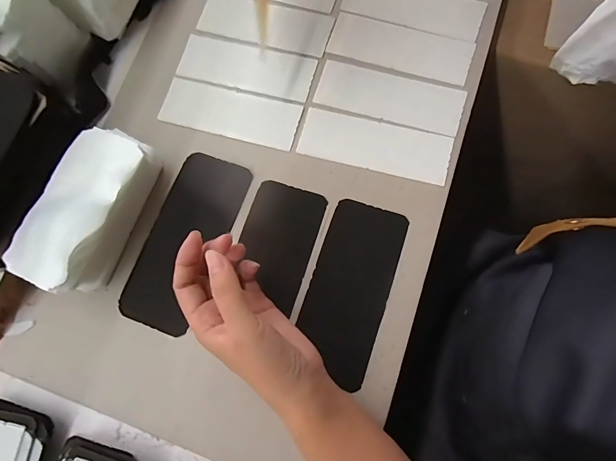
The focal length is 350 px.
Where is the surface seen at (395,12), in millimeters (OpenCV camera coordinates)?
(94, -235, 374)

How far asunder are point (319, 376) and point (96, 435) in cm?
21.7

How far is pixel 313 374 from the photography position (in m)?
0.249

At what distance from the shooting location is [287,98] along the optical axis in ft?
1.197

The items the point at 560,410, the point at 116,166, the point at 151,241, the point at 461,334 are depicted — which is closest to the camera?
the point at 560,410

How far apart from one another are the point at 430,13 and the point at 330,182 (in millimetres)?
214

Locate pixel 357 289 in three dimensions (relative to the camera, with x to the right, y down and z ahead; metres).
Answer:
(0.046, 0.054, 0.321)

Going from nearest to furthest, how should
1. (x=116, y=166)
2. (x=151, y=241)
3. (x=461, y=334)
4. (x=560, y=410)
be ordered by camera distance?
(x=560, y=410) → (x=116, y=166) → (x=151, y=241) → (x=461, y=334)

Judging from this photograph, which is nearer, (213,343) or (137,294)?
(213,343)

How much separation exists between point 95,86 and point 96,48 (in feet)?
0.144

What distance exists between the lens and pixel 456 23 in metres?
0.367

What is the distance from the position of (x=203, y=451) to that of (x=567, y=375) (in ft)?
0.967

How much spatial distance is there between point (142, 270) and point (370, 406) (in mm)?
245

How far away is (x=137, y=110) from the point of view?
373mm

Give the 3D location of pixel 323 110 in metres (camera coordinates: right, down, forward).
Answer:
(0.016, -0.124, 0.358)

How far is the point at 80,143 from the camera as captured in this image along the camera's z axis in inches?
12.69

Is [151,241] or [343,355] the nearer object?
[343,355]

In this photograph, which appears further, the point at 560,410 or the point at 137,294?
the point at 137,294

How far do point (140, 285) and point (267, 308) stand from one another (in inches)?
5.31

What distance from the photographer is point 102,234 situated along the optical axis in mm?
301

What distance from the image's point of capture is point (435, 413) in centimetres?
41.3

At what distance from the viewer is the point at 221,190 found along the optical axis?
1.150 ft

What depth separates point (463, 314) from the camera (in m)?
0.416
